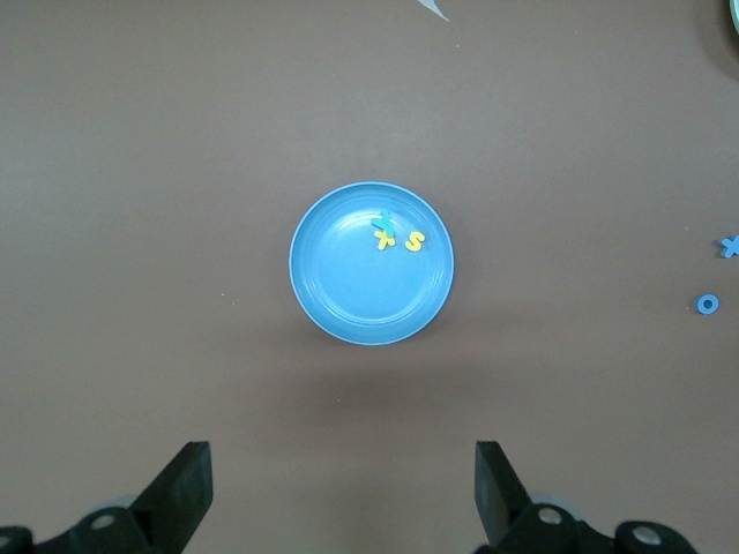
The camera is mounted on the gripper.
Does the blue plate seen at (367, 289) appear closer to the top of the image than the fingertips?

yes

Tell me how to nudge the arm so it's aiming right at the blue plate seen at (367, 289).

0.003 metres to the right, then 0.019 metres up

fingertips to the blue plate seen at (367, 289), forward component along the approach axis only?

0.397 metres

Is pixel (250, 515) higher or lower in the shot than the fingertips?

lower

